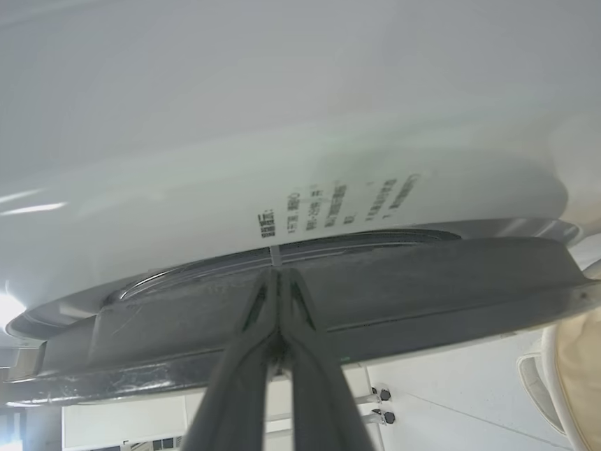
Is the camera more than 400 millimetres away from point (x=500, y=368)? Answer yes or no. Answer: yes
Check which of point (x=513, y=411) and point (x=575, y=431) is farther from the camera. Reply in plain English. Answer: Given point (x=513, y=411) and point (x=575, y=431), the farther one from the lens is point (x=513, y=411).
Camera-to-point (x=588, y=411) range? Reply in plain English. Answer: Along the camera's viewing axis, point (x=588, y=411) is 376 millimetres out.
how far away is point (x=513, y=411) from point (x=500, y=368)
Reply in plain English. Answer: Straight-line distance, point (x=500, y=368) to point (x=513, y=411): 93 millimetres.
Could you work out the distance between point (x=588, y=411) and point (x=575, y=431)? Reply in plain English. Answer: Measured in 3D, the distance from point (x=588, y=411) to point (x=575, y=431) is 28 millimetres.
